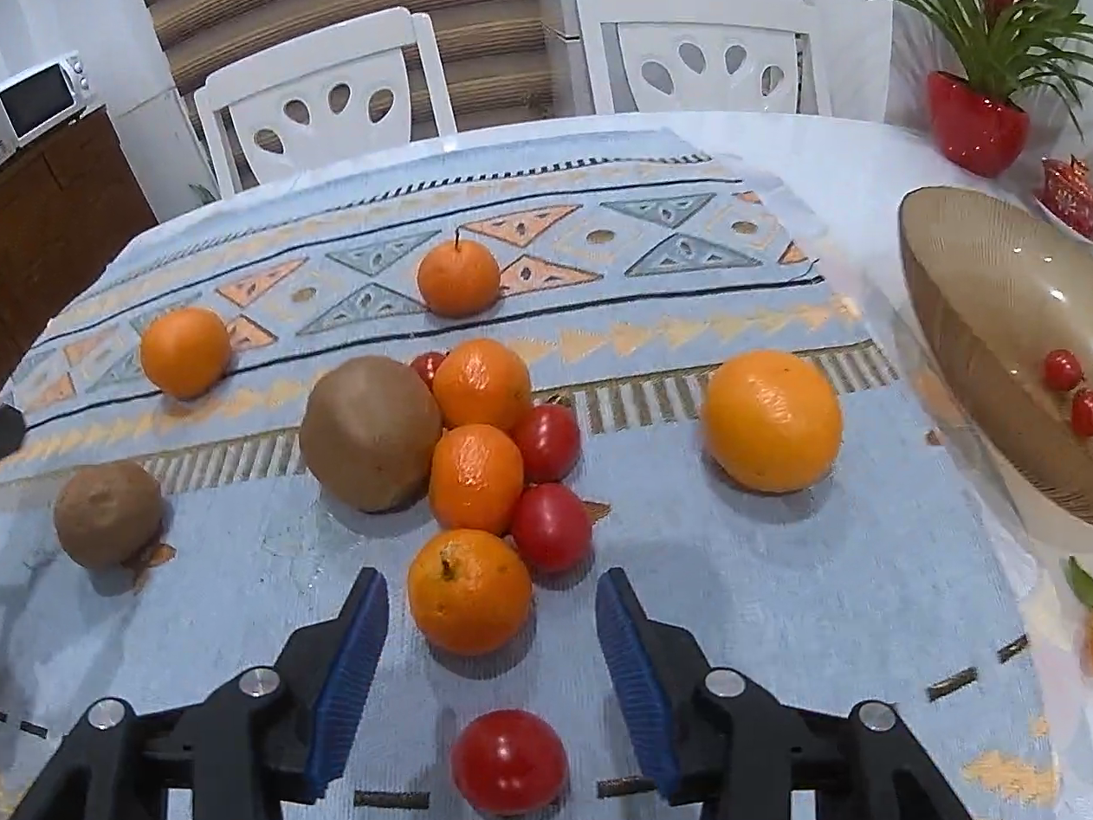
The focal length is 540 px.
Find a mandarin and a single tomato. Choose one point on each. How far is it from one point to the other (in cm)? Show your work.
Mandarin: pixel (471, 603), depth ≈ 15.6 cm
Single tomato: pixel (507, 761), depth ≈ 12.6 cm
Difference in the image plane ≈ 3.9 cm
Depth difference = 15.6 - 12.6 = 3.0 cm
Distance = sqrt(difference in the image plane^2 + depth difference^2) = sqrt(3.9^2 + 3.0^2) = 4.9 cm
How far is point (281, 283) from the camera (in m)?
0.357
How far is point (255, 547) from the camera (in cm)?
22.0
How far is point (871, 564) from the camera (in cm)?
16.2
